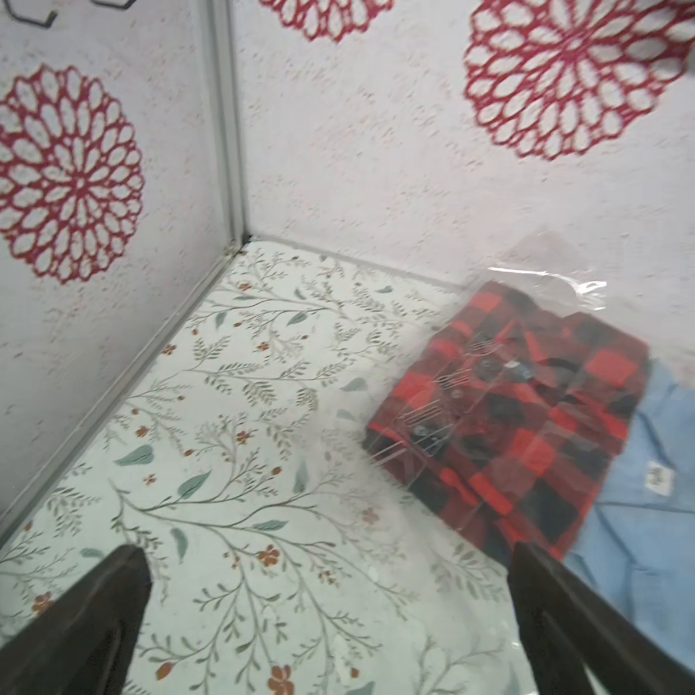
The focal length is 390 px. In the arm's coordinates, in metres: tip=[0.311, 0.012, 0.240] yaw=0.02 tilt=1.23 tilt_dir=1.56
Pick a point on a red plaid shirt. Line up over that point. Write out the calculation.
Red plaid shirt: pixel (498, 428)
Going straight down, the gripper lands at: (311, 677)
Offset right in the picture ≈ 0.171 m
Offset up in the picture ≈ 0.174 m
Picture right, in the arm's axes = (cos(yaw), sin(yaw)) = (cos(0.02), sin(0.02)) = (1.000, 0.020)
Picture up, in the arm's axes = (-sin(yaw), cos(yaw)) = (-0.020, 1.000)
Move = offset right × picture right + offset up × picture up = 0.171 × (1.000, 0.020) + 0.174 × (-0.020, 1.000) = (0.168, 0.177) m
New position = tip + move = (0.311, 0.012) + (0.168, 0.177) = (0.479, 0.189) m
Length of the move = √(0.168² + 0.177²) = 0.244 m
Lined up before the move (within 0.02 m)? 0.244 ≥ 0.02, so no
